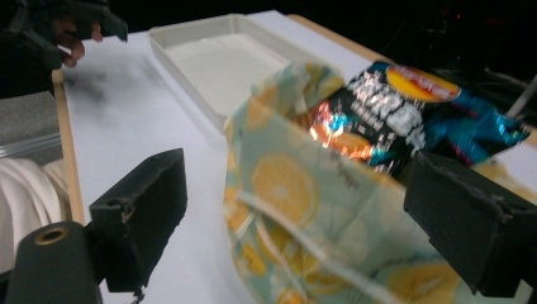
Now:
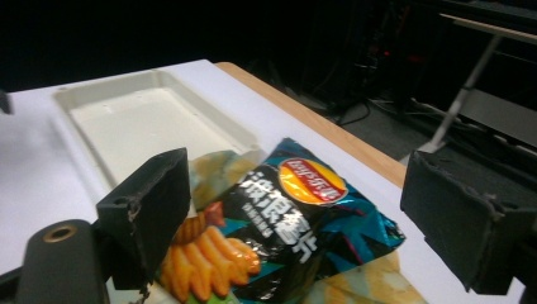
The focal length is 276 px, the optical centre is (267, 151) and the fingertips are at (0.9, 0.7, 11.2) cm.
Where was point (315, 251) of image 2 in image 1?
[423, 148]
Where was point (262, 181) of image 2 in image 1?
[370, 83]
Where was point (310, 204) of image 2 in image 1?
[423, 100]
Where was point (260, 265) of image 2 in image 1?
[372, 153]
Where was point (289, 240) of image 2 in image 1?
[401, 130]
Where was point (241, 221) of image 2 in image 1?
[350, 117]
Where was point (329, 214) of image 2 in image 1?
[441, 112]
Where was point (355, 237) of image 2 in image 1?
[464, 139]
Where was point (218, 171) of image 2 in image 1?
[314, 87]
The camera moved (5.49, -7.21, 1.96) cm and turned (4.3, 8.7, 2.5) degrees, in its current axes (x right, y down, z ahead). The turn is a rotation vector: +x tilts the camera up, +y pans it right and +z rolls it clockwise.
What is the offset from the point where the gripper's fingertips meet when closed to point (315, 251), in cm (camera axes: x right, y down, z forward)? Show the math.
Same point in image 1: (423, 148)
Lens distortion: small
With the camera's turn undone = (423, 148) rotated by (-4.3, -8.7, -2.5) degrees = (372, 163)
Disparity in y = 163 - 251 = -88 px
Pixels from centre = 163 - 151 = 12 px
Depth = (focal length * move down - pixels from centre * move ahead) / disparity = (276 * (-7.21) - 12 * 1.96) / (-88) = (-1989.96 - 23.52) / (-88) = -2013.48 / (-88) = 22.9 cm
Right of the camera = (x - centre x) * depth / focal length = (315 - 267) * 22.9 / 276 = 4.0 cm
Down from the camera = (y - centre y) * depth / focal length = (251 - 151) * 22.9 / 276 = 8.3 cm
From the fingertips = (right, down, depth) - fingertips = (4.0, 8.3, 22.9) - (0.9, 0.7, 11.2) = (3.1, 7.6, 11.7) cm
Between the fingers? no
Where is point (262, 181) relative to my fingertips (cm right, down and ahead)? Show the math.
Same point in image 1: (370, 83)
Lens distortion: small
With the camera's turn undone = (370, 83) rotated by (-4.3, -8.7, -2.5) degrees = (321, 104)
Disparity in y = 104 - 181 = -77 px
Pixels from centre = 104 - 151 = -47 px
Depth = (focal length * move down - pixels from centre * move ahead) / disparity = (276 * (-7.21) - (-47) * 1.96) / (-77) = (-1989.96 - (-92.12)) / (-77) = -1897.84 / (-77) = 24.6 cm
Right of the camera = (x - centre x) * depth / focal length = (262 - 267) * 24.6 / 276 = -0.4 cm
Down from the camera = (y - centre y) * depth / focal length = (181 - 151) * 24.6 / 276 = 2.7 cm
From the fingertips = (right, down, depth) - fingertips = (-0.4, 2.7, 24.6) - (0.9, 0.7, 11.2) = (-1.3, 2.0, 13.4) cm
Between the fingers? no
